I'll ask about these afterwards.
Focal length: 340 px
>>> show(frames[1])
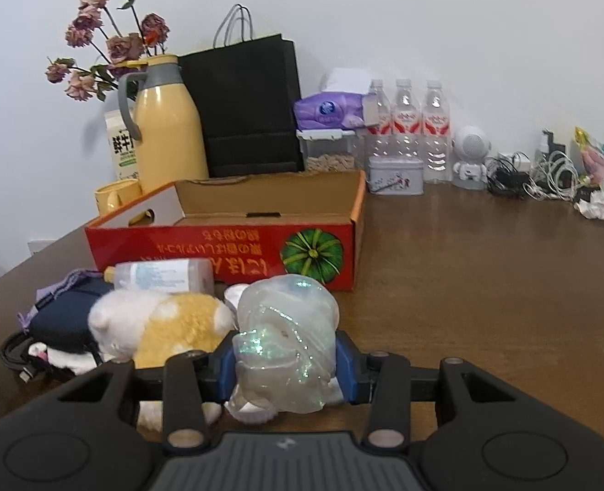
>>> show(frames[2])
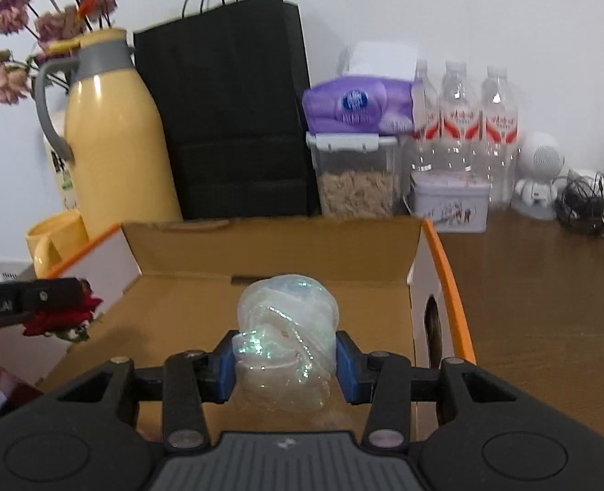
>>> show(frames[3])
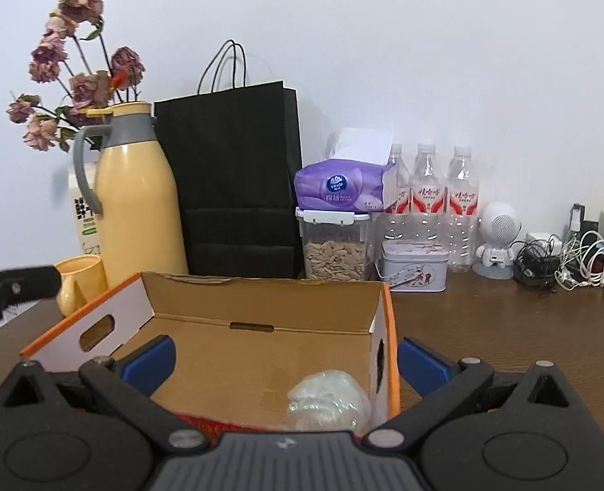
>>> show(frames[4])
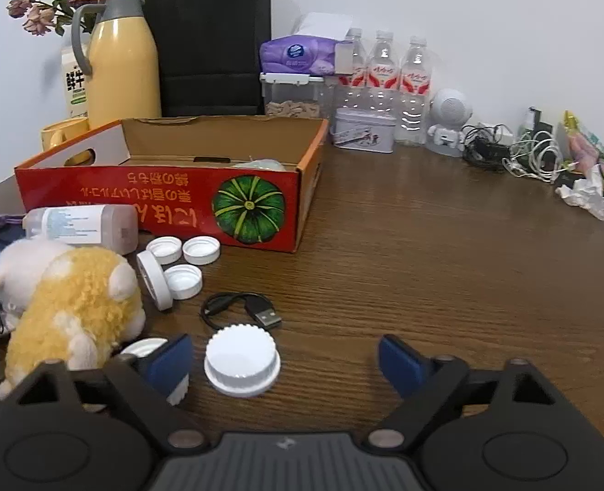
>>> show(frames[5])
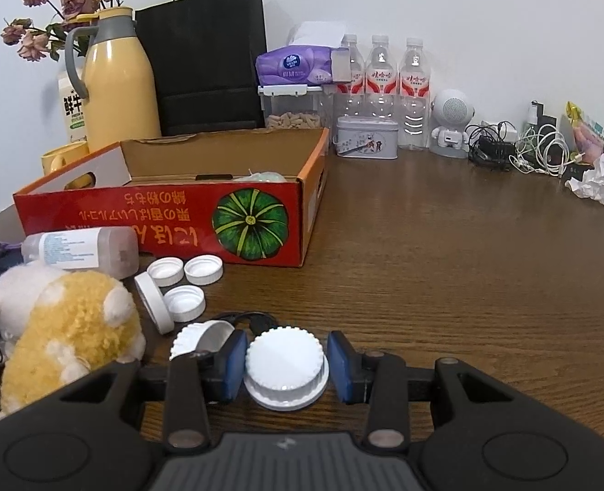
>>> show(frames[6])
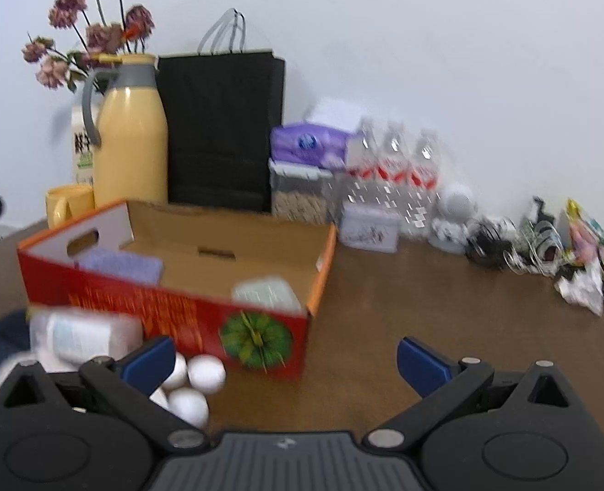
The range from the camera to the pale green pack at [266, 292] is 30.2 cm.
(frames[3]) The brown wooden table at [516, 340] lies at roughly 35.9 cm from the camera.
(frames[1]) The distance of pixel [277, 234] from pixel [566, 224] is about 48.7 cm.
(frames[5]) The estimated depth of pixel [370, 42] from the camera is 58.1 cm.
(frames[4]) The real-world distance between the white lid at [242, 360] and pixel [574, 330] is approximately 25.7 cm.
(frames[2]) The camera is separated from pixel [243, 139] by 44.9 cm.
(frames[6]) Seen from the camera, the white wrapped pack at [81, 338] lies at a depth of 20.5 cm.
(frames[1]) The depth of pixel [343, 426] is 18.4 cm.
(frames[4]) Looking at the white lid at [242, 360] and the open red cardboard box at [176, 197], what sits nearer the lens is the white lid.
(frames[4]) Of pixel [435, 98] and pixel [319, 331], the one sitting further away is pixel [435, 98].
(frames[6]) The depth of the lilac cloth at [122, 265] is 38.9 cm.
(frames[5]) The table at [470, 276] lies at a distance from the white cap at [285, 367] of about 19.3 cm.
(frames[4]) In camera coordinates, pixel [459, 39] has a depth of 54.9 cm.
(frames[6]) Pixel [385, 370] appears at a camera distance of 29.4 cm.
